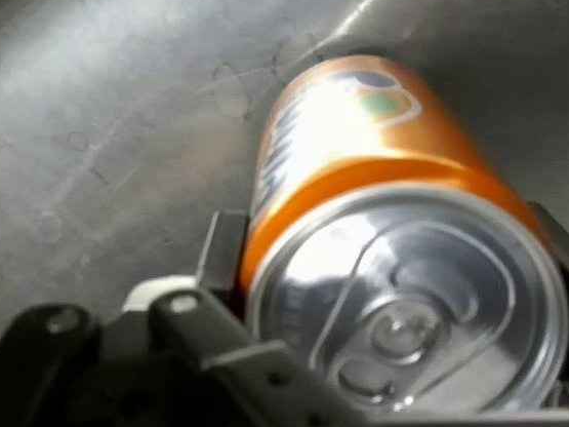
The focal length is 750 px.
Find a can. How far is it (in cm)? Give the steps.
Position in the image: (401, 280)
Edges: (248, 234), (543, 234)
Span in the image = 543 - 248 = 295 px
True span: about 5.2 cm
Depth = focal length * true span / span in the image = 750 * 5.2 / 295 = 13.2 cm
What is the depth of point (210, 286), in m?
0.132
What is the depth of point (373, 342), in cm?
13.6
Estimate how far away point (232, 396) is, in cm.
9.3
